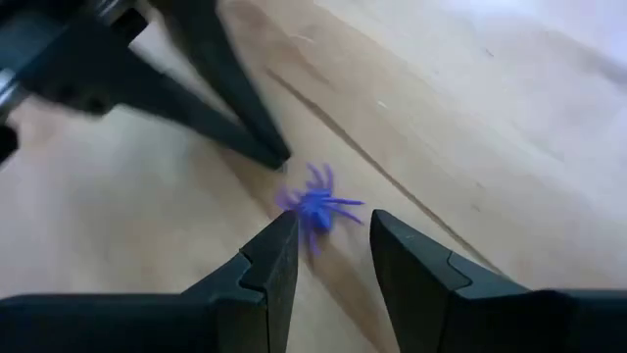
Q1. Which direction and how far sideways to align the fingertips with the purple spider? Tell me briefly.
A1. 0.009 metres to the left.

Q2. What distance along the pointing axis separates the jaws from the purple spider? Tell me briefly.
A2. 0.018 metres from the fingertips.

